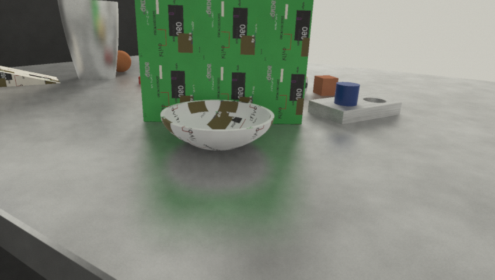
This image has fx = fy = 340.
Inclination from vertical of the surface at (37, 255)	0°
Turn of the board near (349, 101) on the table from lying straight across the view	32°
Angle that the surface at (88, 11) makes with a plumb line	3°
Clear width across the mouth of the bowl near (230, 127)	9.4 cm
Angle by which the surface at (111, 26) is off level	85°
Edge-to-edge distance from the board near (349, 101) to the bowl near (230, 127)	9.7 cm
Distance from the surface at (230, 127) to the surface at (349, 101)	14.9 cm
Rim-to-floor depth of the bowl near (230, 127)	2.4 cm
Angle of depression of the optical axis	20°
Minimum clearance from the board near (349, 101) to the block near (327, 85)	5.6 cm
